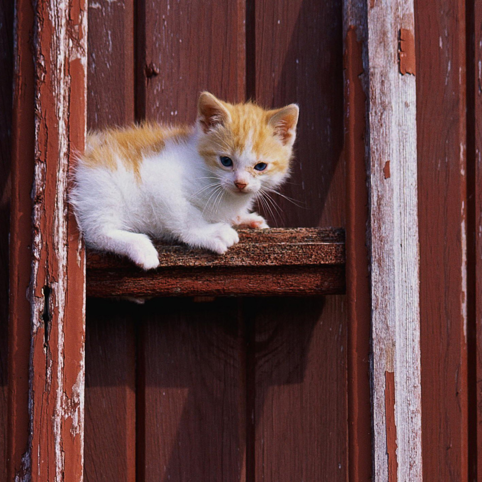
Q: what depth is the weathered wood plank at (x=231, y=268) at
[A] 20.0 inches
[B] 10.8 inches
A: A
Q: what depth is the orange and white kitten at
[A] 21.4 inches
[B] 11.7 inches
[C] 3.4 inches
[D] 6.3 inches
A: A
